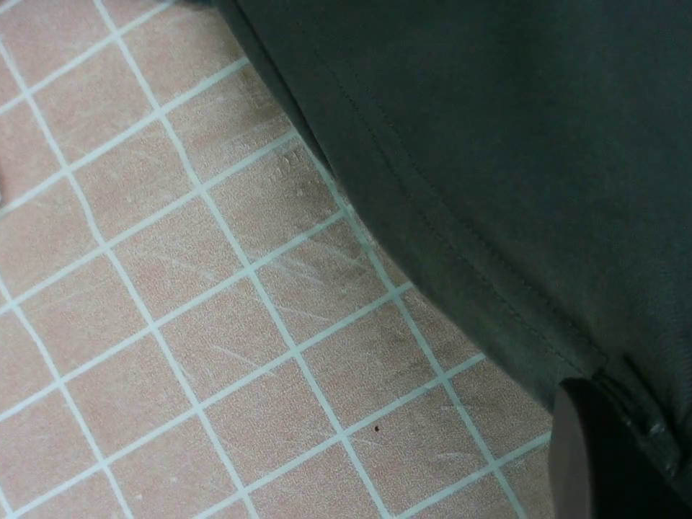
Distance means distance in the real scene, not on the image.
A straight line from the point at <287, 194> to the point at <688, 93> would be 15.4 cm long.
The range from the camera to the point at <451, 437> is 26.1 cm.
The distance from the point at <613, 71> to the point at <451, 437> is 15.1 cm.
